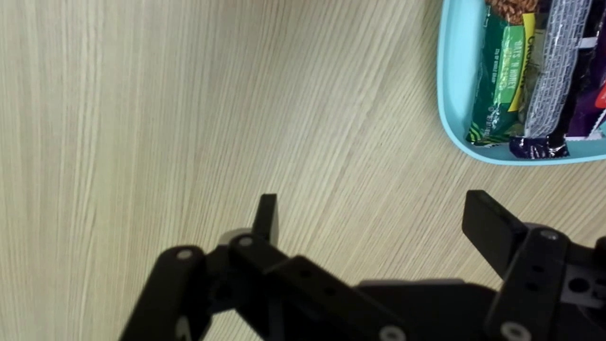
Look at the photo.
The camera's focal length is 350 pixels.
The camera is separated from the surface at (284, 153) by 12.4 inches.
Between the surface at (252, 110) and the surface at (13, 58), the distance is 8.0 inches.
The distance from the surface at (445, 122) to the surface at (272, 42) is 5.8 inches.
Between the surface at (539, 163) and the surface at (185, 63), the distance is 11.6 inches.
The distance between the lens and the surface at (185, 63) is 11.2 inches.
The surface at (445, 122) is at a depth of 10.4 inches.
